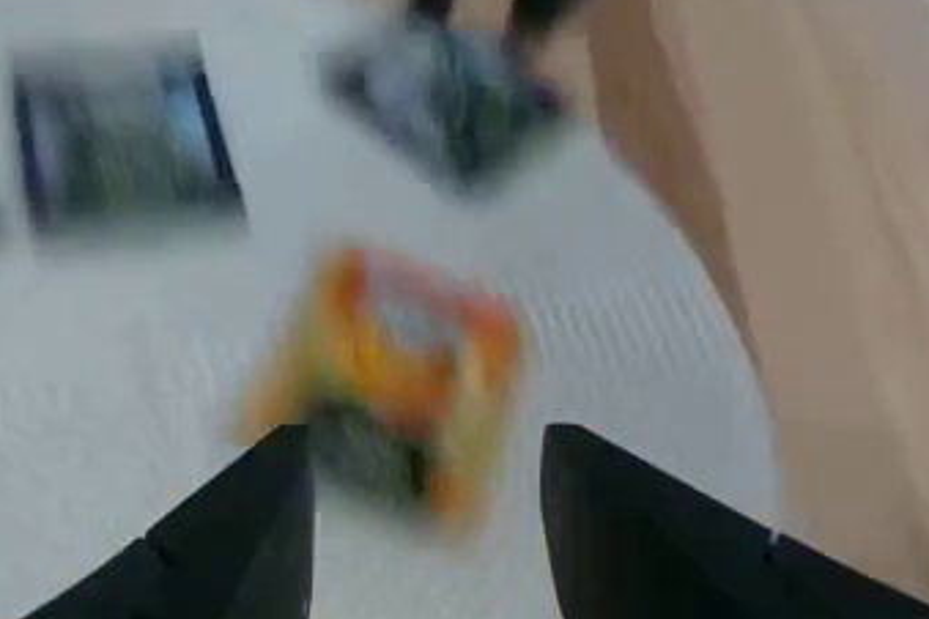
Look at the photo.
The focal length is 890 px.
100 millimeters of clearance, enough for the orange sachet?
Yes
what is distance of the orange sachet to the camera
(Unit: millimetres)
254
